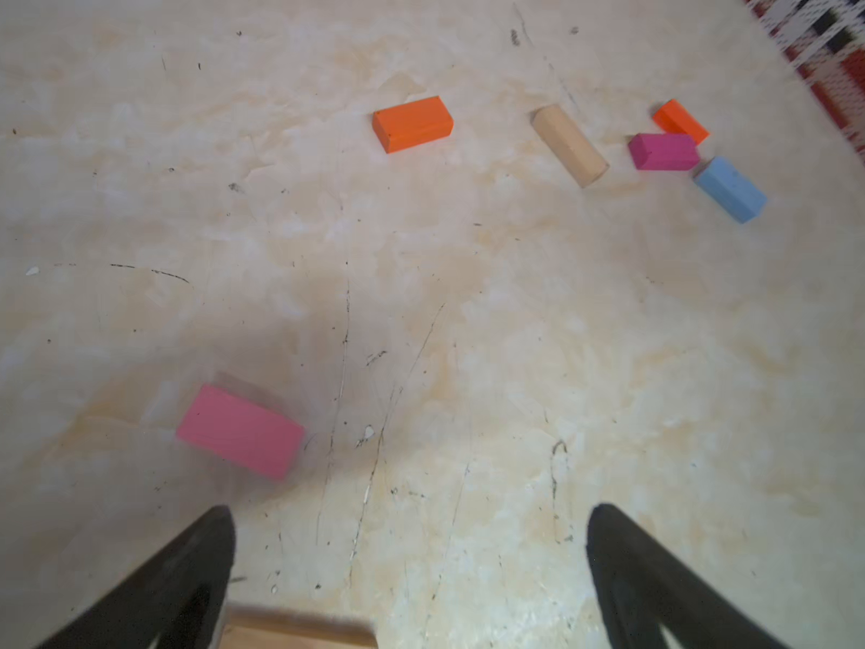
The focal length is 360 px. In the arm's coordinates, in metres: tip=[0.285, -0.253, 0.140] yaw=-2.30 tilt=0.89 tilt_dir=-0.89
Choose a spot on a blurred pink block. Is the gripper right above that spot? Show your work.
Blurred pink block: pixel (240, 431)
Spot straight below the gripper: (366, 504)
Offset right in the picture ≈ -0.073 m
Offset up in the picture ≈ 0.035 m
Picture right, in the arm's axes = (cos(yaw), sin(yaw)) = (cos(-2.30), sin(-2.30)) = (-0.666, -0.746)
Picture up, in the arm's axes = (-sin(yaw), cos(yaw)) = (0.746, -0.666)
Move = offset right × picture right + offset up × picture up = -0.073 × (-0.666, -0.746) + 0.035 × (0.746, -0.666) = (0.075, 0.031) m
Goal = tip + move = (0.285, -0.253) + (0.075, 0.031) = (0.360, -0.222) m
Length of the move = √(0.075² + 0.031²) = 0.081 m
Lined up (within 0.02 m)? 0.081 ≥ 0.02, so no
